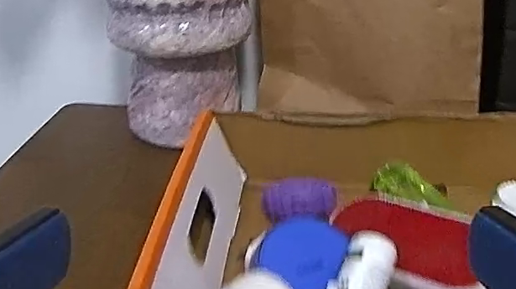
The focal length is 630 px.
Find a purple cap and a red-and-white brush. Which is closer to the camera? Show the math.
Purple cap: pixel (298, 197), depth ≈ 43.0 cm
Red-and-white brush: pixel (409, 241), depth ≈ 35.5 cm
Comparison: 35.5 < 43.0
Closer: red-and-white brush
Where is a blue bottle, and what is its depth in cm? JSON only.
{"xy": [300, 258], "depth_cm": 34.6}
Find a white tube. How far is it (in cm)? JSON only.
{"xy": [363, 283], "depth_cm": 32.1}
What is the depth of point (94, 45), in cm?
67.3
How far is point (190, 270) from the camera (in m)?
0.338
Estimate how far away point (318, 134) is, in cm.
47.9
